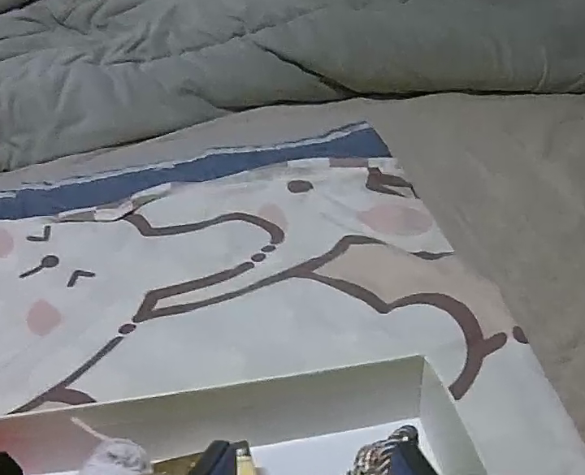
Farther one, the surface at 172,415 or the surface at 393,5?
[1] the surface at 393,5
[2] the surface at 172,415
1
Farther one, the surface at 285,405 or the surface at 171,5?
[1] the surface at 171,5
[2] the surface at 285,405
1
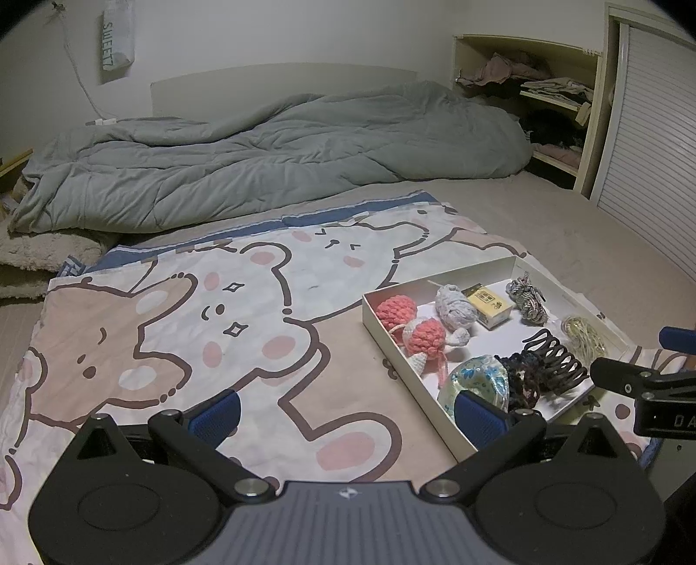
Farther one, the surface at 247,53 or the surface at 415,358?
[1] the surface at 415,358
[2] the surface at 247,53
2
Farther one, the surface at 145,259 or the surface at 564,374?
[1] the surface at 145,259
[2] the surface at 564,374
1
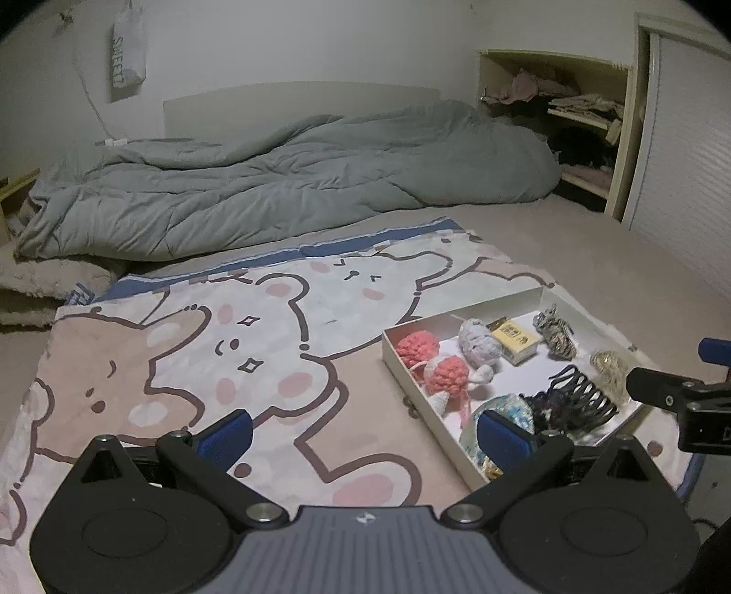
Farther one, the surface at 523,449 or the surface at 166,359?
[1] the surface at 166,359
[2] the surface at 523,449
1
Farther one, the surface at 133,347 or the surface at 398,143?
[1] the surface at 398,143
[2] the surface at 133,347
1
